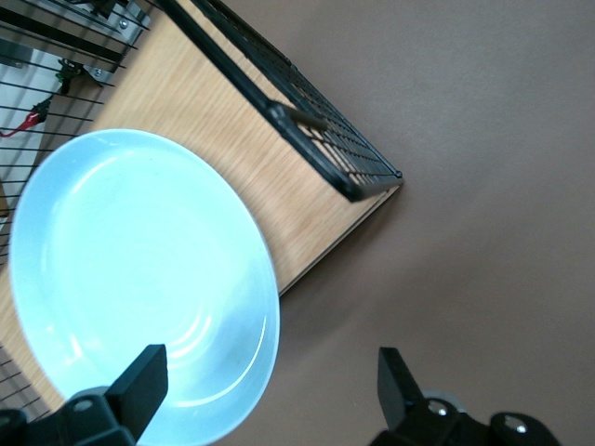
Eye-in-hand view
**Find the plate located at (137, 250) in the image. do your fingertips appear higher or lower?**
Lower.

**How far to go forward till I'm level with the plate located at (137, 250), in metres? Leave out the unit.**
0.063

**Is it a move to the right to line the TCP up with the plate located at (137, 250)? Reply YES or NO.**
NO.

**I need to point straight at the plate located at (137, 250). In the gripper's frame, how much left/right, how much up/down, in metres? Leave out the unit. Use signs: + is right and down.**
-0.089, -0.037

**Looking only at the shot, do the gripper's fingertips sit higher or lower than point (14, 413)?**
Higher.

